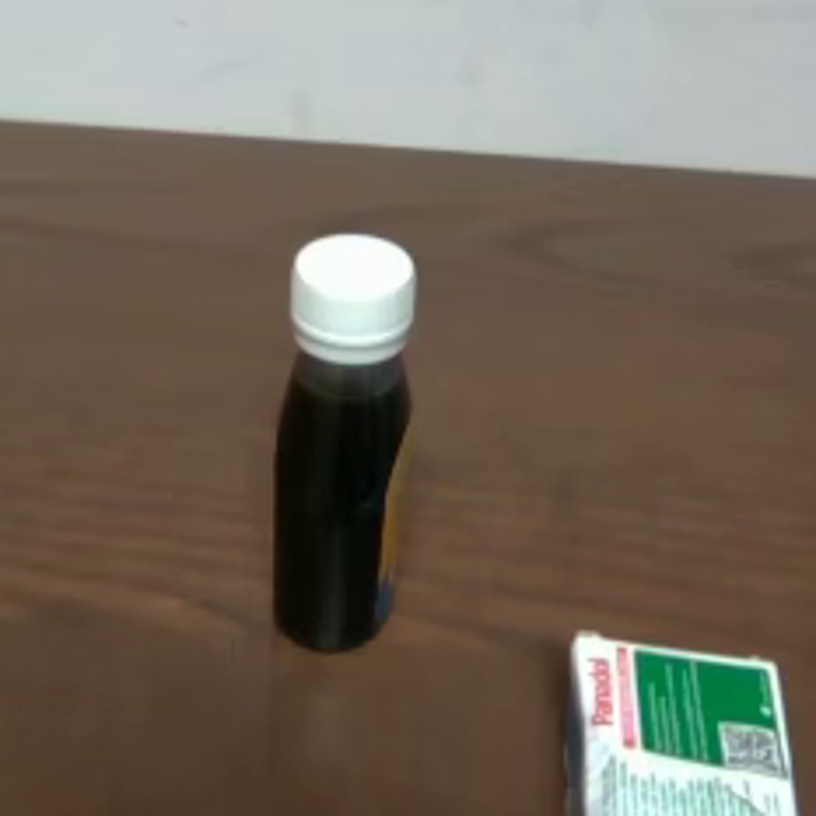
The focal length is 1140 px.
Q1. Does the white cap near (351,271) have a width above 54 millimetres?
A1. No

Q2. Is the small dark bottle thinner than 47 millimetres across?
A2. Yes

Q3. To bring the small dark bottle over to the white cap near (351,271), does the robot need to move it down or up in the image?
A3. Up

